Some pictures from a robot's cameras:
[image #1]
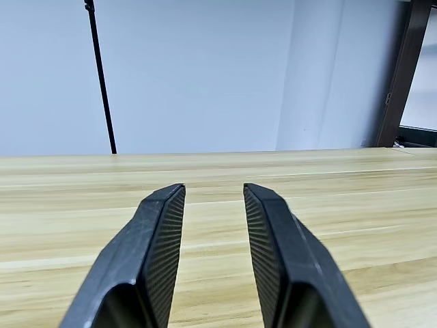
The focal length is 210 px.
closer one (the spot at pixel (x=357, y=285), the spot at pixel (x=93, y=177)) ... The spot at pixel (x=357, y=285).
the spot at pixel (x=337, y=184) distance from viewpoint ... 515 millimetres.
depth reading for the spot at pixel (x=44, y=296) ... 218 millimetres.
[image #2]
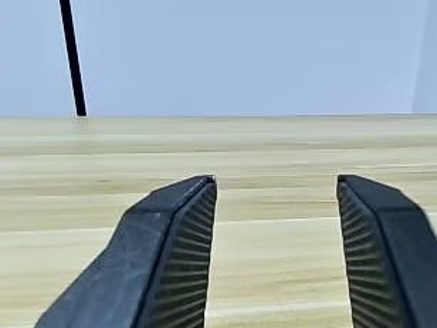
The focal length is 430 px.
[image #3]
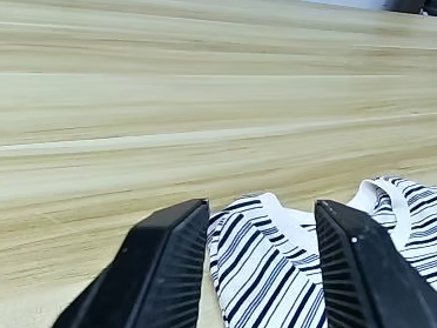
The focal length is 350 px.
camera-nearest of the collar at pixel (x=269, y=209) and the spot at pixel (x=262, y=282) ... The spot at pixel (x=262, y=282).
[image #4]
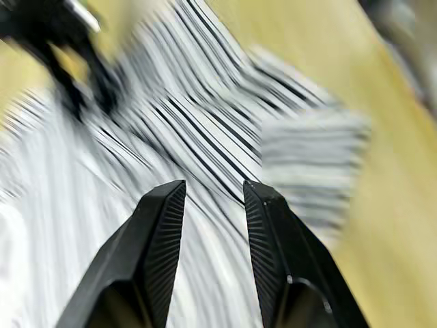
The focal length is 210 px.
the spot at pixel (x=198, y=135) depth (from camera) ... 188 millimetres.
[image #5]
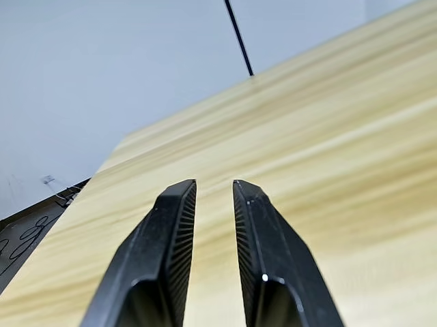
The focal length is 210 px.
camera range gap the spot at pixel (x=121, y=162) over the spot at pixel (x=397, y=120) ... 313 millimetres.
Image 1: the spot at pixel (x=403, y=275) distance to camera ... 250 millimetres.
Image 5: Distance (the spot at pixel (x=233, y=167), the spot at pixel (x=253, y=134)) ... 103 millimetres.
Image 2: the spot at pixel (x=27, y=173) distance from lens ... 550 millimetres.
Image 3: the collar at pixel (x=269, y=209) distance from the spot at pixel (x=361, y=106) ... 306 millimetres.
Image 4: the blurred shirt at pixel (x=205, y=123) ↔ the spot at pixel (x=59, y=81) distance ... 161 millimetres.
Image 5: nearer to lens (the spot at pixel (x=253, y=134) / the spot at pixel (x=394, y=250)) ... The spot at pixel (x=394, y=250).
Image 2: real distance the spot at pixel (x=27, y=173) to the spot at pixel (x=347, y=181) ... 523 millimetres.
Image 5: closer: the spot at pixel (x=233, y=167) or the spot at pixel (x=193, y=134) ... The spot at pixel (x=233, y=167).
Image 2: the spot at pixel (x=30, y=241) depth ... 402 millimetres.
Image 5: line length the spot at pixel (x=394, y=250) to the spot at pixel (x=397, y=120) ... 185 millimetres.
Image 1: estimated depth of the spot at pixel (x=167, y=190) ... 85 millimetres.
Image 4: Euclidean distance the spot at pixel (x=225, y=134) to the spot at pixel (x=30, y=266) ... 233 millimetres.
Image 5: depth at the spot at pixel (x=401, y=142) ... 224 millimetres.
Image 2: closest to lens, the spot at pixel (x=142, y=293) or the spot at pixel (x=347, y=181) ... The spot at pixel (x=142, y=293).
